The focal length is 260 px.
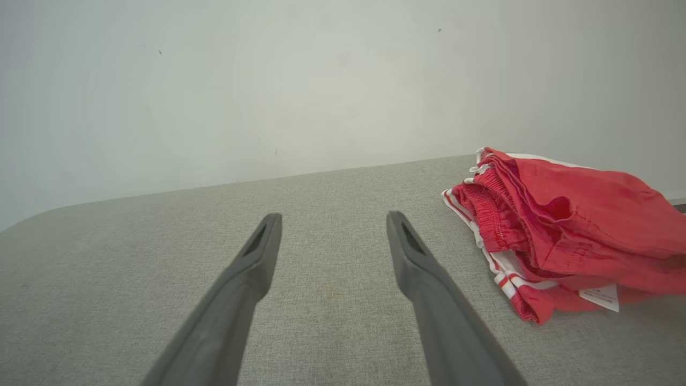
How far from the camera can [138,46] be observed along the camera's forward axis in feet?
1.727

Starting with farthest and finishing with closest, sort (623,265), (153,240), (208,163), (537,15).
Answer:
(208,163)
(537,15)
(153,240)
(623,265)

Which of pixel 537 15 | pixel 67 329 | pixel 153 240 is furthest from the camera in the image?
pixel 537 15

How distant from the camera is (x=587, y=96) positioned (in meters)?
0.560

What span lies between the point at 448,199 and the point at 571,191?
0.124 meters

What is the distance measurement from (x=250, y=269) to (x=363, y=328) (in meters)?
0.154

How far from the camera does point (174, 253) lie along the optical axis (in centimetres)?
29.9

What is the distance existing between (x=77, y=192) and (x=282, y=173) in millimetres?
573

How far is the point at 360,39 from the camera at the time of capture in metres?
0.519

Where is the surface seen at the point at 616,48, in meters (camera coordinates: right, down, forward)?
(0.571, -0.297, 0.511)

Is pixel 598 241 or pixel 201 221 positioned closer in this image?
pixel 598 241

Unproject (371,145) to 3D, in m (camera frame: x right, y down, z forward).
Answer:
(0.072, -0.110, 0.620)

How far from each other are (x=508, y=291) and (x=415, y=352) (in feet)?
0.281

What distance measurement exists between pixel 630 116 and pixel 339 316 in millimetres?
815

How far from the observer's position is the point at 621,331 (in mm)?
173

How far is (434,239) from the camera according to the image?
0.270m

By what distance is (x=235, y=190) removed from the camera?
44.1 cm

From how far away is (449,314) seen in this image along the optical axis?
65 millimetres

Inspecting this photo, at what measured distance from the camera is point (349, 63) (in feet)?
1.770

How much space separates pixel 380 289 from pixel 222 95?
0.538 m

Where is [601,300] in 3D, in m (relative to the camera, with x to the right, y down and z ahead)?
(0.190, 0.079, 0.183)

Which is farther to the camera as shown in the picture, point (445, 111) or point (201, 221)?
point (445, 111)

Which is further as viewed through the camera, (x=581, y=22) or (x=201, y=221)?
(x=581, y=22)
